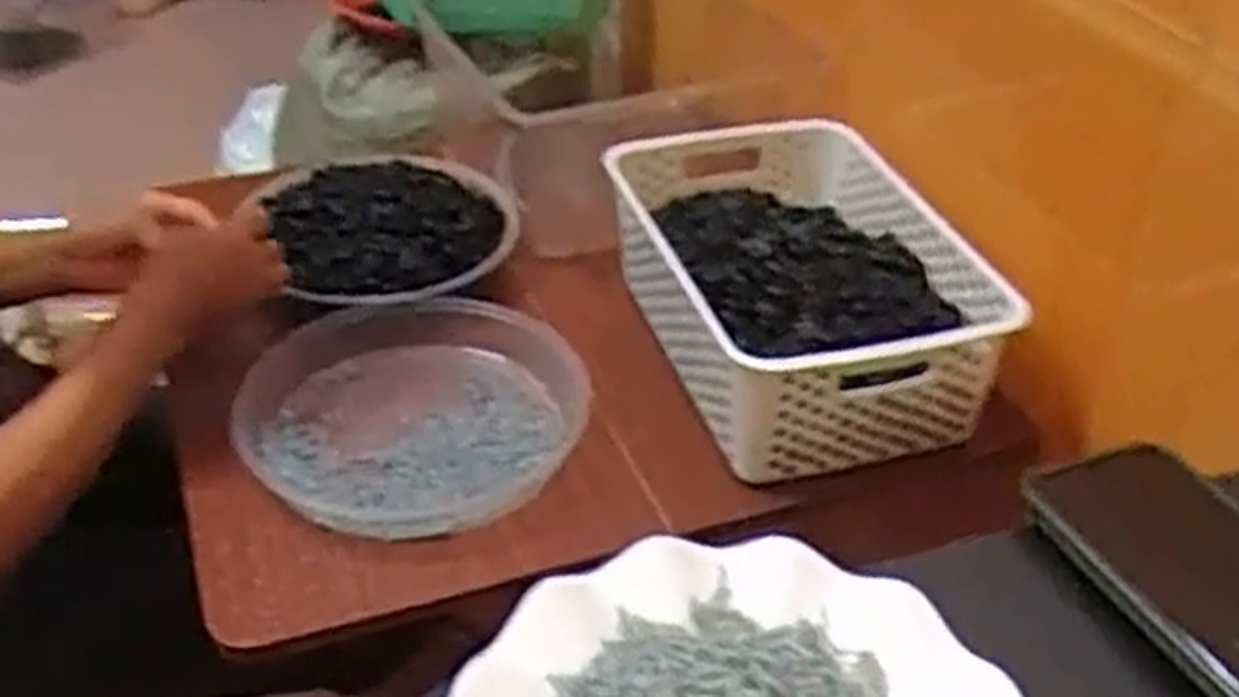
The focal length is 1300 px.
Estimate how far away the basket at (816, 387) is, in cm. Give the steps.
Edge pixels: (632, 299), (1026, 299)
Actual size ≈ 28.9 cm
Size in pixels = 1026 − 632 = 394 px
Distance = focal length × actual size / size in pixels = 1300 × 28.9 / 394 = 95.4 cm
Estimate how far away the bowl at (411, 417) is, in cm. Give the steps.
Edge pixels: (230, 440), (592, 394)
Actual size ≈ 25.3 cm
Size in pixels = √((592 − 230)² + (440 − 394)²) = 365 px
Distance = focal length × actual size / size in pixels = 1300 × 25.3 / 365 = 90.1 cm
